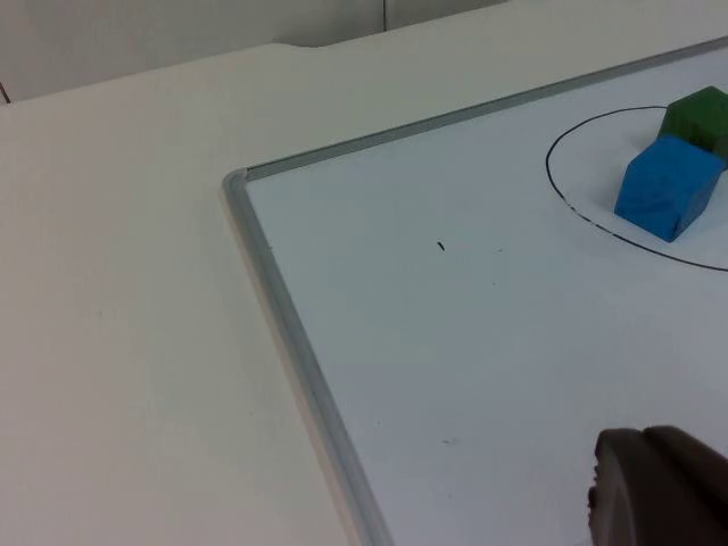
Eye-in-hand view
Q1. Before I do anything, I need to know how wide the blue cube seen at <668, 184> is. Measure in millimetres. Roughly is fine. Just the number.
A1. 65

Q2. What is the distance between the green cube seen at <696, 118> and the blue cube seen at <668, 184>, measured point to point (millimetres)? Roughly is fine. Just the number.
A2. 79

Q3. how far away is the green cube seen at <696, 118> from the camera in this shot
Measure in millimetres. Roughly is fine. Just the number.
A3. 538

